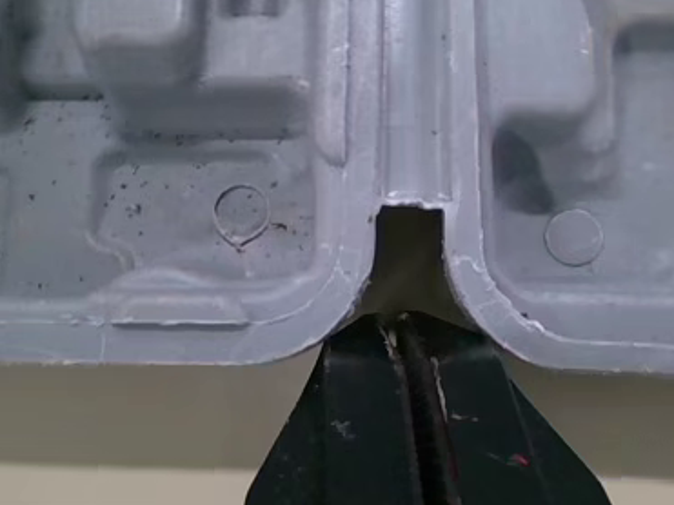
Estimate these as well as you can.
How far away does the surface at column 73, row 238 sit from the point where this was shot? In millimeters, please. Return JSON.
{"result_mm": 105}

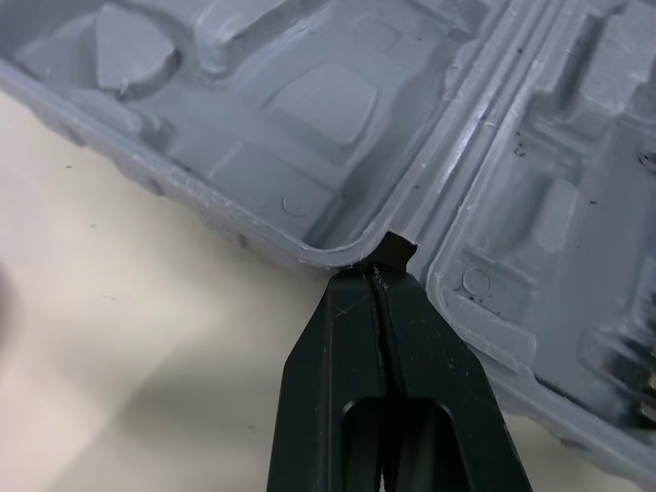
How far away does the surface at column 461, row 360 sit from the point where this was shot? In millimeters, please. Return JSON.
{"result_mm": 63}

